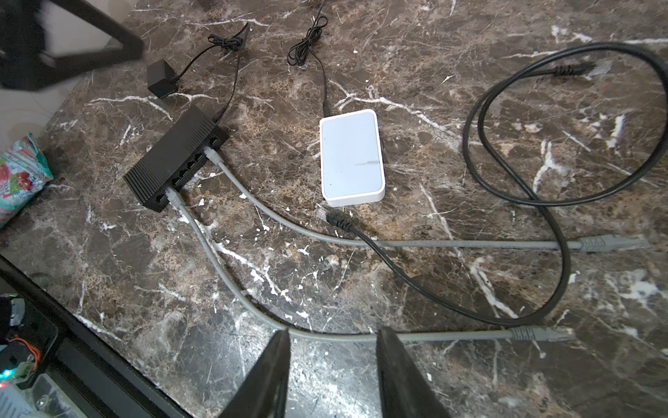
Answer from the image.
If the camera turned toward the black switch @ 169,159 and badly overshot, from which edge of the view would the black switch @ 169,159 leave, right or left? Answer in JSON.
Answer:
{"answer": "right"}
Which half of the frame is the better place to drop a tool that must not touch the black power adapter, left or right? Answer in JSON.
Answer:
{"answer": "right"}
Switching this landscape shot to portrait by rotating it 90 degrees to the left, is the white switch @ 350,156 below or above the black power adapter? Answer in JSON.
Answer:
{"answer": "above"}
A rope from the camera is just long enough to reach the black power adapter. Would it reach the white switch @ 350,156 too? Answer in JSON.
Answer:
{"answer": "yes"}
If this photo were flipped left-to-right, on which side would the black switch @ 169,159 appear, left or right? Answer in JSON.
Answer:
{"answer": "right"}
